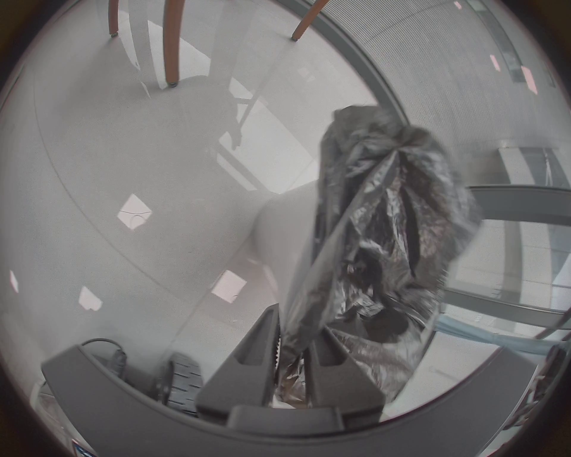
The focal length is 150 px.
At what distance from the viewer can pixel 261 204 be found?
0.307m

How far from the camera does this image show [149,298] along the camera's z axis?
0.722 ft

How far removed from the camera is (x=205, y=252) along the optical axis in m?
0.265

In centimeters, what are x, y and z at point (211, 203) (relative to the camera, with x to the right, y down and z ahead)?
(-13.2, -4.7, 26.4)

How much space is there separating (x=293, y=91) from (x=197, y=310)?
21.49 inches

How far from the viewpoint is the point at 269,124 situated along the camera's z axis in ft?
0.967

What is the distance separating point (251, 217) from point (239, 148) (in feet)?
0.452

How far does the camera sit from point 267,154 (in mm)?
300

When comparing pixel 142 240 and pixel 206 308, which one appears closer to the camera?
pixel 142 240

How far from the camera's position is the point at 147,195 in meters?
0.213

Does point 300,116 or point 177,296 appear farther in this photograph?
point 300,116

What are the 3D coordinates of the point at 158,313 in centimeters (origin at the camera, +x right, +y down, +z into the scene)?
(-24.7, 16.6, 22.8)

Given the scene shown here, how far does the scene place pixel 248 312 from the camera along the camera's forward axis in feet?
1.013

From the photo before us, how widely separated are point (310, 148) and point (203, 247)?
1.056 feet

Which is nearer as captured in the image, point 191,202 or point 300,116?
point 191,202

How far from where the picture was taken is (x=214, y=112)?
0.243 metres

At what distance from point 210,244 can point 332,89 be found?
53.3cm

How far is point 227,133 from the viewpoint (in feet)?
0.854

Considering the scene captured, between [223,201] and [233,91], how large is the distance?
245 mm

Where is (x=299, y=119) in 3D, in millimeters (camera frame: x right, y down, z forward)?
(36, -261, 322)

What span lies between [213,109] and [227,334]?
0.473 meters
